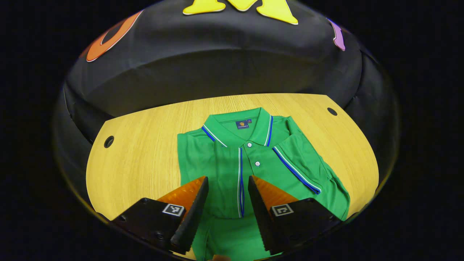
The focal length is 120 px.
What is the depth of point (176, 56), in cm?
21.2
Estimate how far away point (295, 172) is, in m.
0.18
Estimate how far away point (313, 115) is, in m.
0.30
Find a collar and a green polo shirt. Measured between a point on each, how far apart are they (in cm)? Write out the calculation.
Collar: pixel (213, 128), depth ≈ 26.1 cm
Green polo shirt: pixel (248, 142), depth ≈ 23.4 cm
Offset in the image plane ≈ 8.4 cm
Depth offset = 26.1 - 23.4 = 2.7 cm
Straight-line distance = sqrt(offset in the image plane^2 + depth offset^2) = sqrt(8.4^2 + 2.7^2) = 8.8 cm
